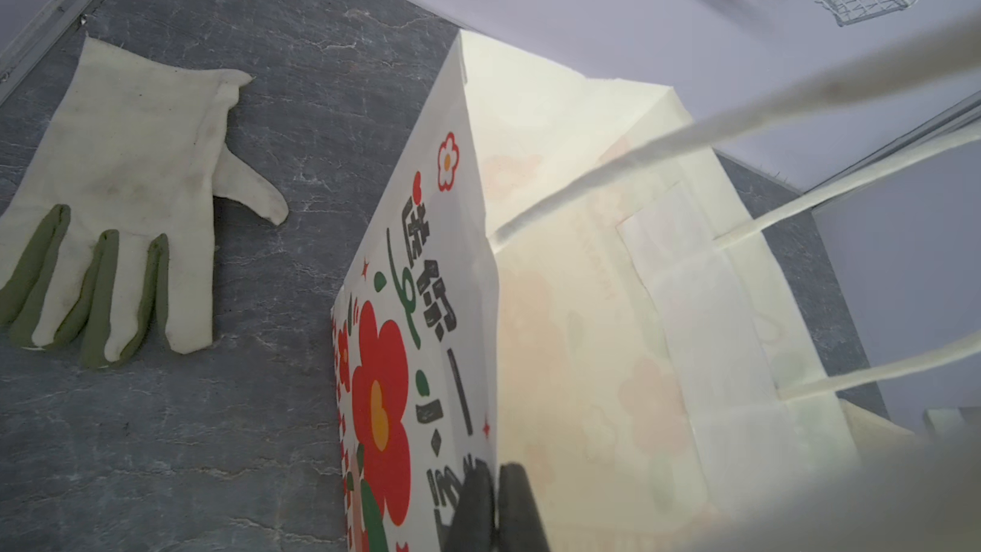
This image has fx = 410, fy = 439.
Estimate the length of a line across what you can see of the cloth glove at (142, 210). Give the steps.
True span ~ 23.8 cm
Edges: (78, 334), (217, 69)
Apparent span = sqrt((217 - 78)**2 + (334 - 69)**2) = 299 px
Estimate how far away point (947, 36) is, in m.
0.592
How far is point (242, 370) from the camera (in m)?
0.304
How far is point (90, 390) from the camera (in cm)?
26.5
